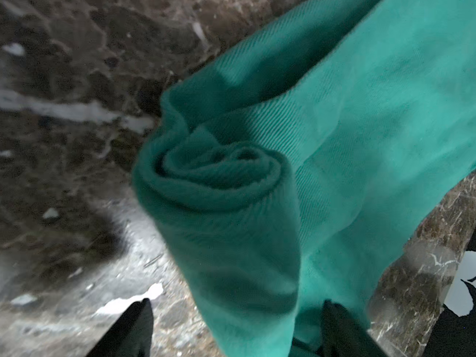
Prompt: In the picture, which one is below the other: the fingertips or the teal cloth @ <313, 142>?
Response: In the picture, the fingertips are below the teal cloth @ <313, 142>.

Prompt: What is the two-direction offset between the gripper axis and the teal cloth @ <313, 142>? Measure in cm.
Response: The gripper should go 3.5 cm to the right and 4.7 cm up.

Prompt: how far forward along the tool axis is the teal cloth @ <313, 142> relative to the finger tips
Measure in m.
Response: Looks like 0.055 m.

